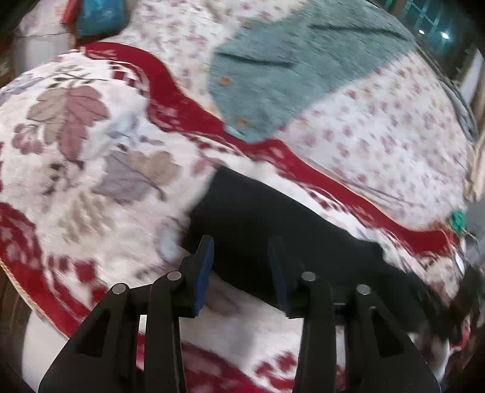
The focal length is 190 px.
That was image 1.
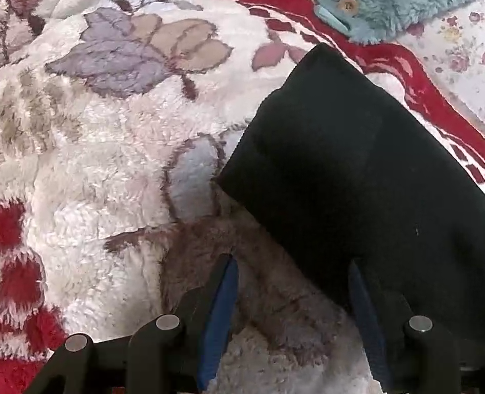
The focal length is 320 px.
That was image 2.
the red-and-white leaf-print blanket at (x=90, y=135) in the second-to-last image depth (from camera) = 21 centimetres
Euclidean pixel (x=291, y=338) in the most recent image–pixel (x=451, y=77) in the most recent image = 40 centimetres
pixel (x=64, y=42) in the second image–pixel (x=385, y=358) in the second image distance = 26 centimetres
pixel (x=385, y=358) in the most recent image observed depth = 6 centimetres
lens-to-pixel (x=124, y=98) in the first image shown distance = 26 centimetres
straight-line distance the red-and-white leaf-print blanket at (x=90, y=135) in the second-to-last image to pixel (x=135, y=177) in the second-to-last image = 11 centimetres
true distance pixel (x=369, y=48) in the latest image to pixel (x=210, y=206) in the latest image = 29 centimetres
